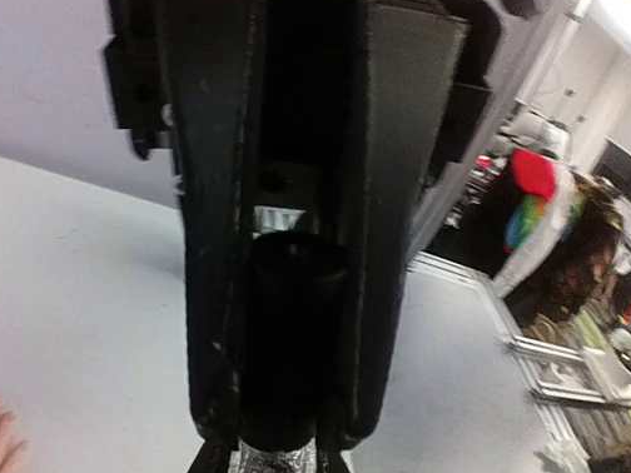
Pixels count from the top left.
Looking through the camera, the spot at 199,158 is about 6.4 cm away.
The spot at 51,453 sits 30.0 cm from the camera.
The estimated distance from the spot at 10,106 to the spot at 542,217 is 147.3 cm.
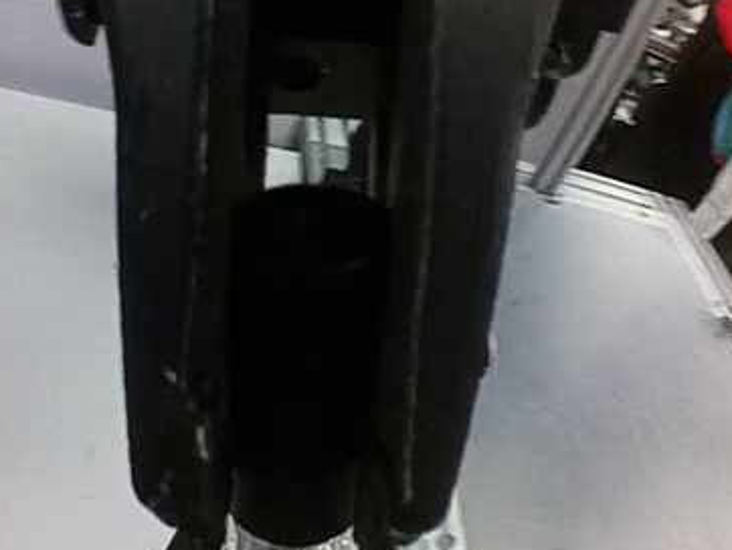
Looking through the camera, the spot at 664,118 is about 144.4 cm away.
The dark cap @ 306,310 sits 5.5 cm from the camera.
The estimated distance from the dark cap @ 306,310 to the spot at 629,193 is 94.6 cm.
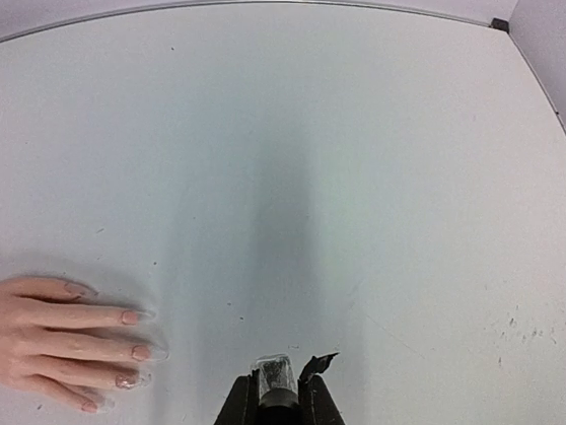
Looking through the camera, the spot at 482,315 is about 22.7 cm away.
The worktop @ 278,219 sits 26.3 cm from the camera.
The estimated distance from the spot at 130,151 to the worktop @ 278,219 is 14.9 cm.
